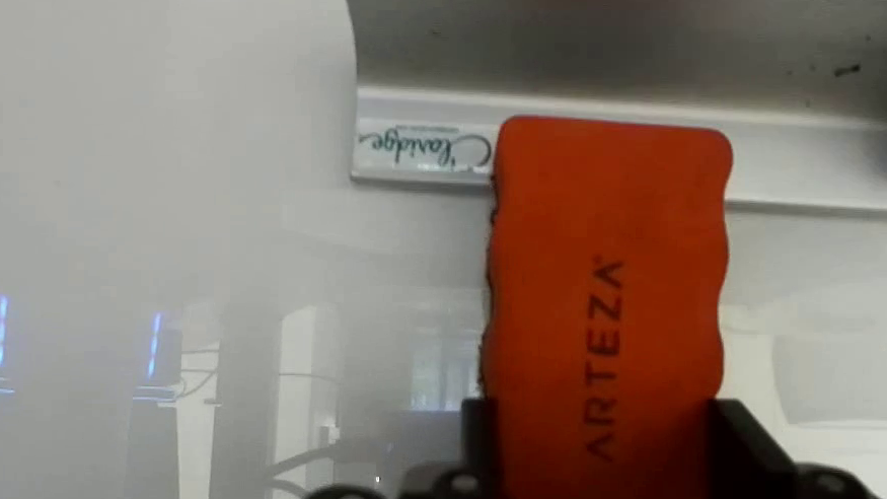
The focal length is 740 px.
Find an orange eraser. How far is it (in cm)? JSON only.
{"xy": [609, 340], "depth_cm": 16.5}
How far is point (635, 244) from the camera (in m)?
0.17
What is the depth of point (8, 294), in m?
0.21
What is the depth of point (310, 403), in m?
0.21
